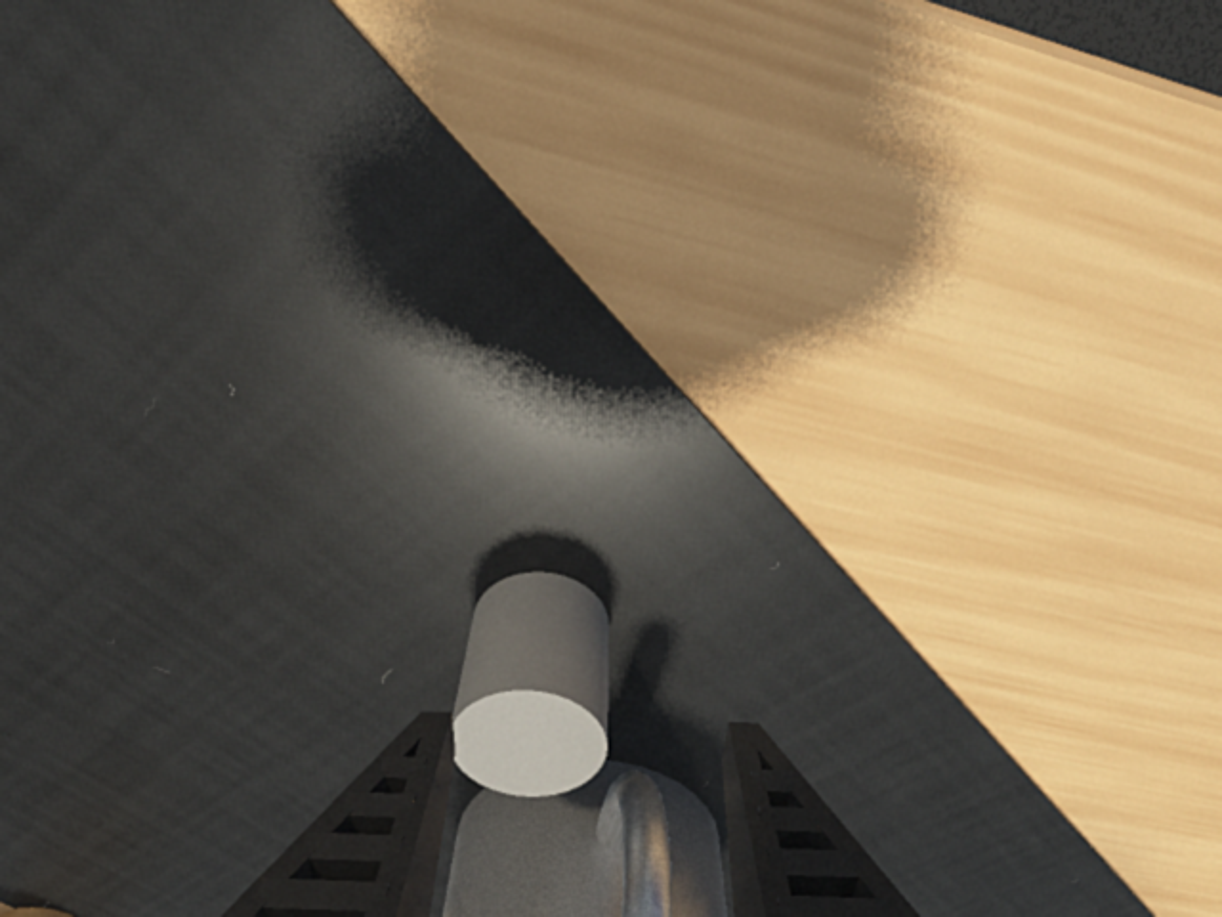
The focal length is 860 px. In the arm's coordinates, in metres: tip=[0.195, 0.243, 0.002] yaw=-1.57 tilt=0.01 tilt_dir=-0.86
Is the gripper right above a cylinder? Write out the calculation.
Cylinder: pixel (533, 686)
Spot straight below the gripper: (599, 465)
Offset right in the image ≈ -0.012 m
Offset up in the image ≈ -0.031 m
Image right, in the arm's axes = (cos(yaw), sin(yaw)) = (cos(-1.57), sin(-1.57)) = (0.001, -1.000)
Image up, in the arm's axes = (-sin(yaw), cos(yaw)) = (1.000, 0.001)
Move = offset right × image right + offset up × image up = -0.012 × (0.001, -1.000) + (-0.031) × (1.000, 0.001) = (-0.031, 0.012) m
Goal = tip + move = (0.195, 0.243) + (-0.031, 0.012) = (0.164, 0.255) m
Distance to move = √((-0.031)² + 0.012²) = 0.033 m
Lined up (within 0.02 m)? 0.033 ≥ 0.02, so no
